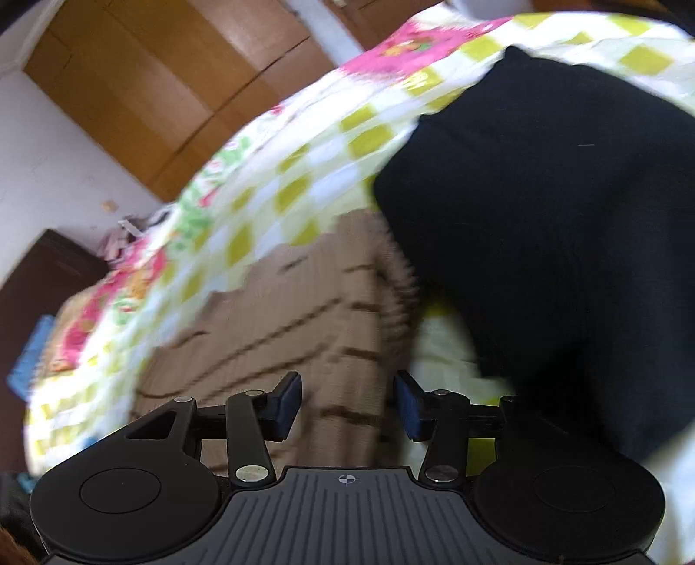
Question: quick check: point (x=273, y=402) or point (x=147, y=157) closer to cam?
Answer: Point (x=273, y=402).

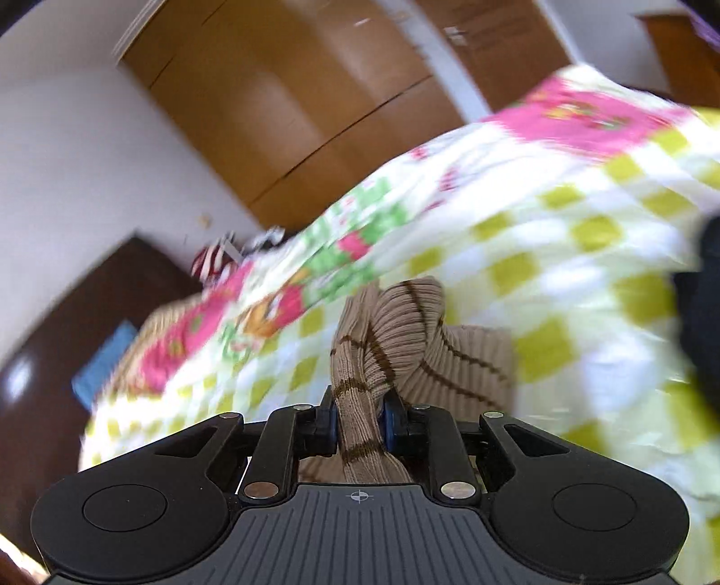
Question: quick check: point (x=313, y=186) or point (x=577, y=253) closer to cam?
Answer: Point (x=577, y=253).

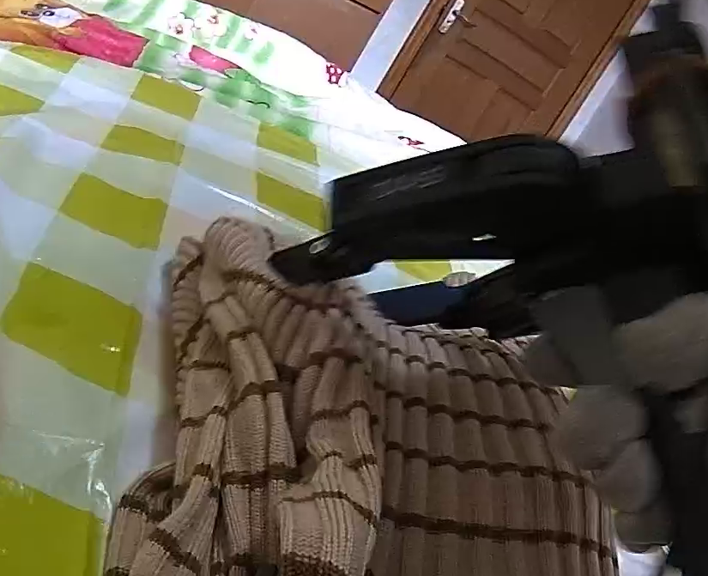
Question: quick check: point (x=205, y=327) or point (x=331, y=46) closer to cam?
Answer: Point (x=205, y=327).

